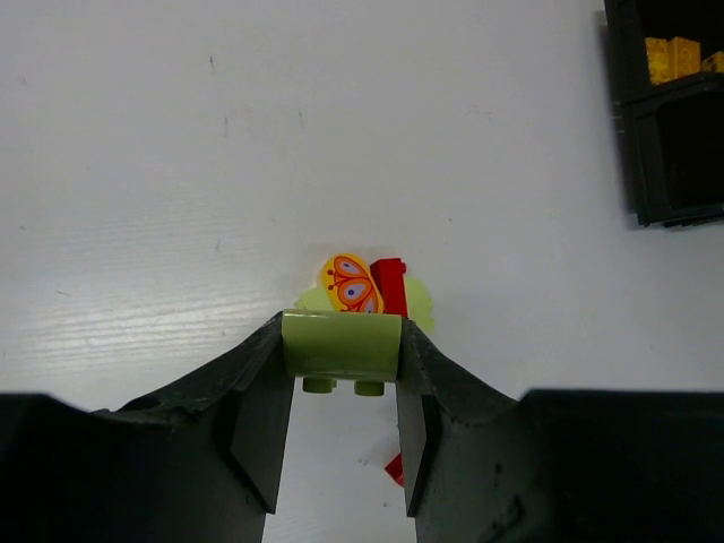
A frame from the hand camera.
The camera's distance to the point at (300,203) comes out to 378mm.
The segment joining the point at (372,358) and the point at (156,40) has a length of 367mm.
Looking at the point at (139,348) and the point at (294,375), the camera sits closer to the point at (294,375).
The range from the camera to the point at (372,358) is 134mm.
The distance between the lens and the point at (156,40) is 368mm.
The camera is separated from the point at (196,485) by 64mm.
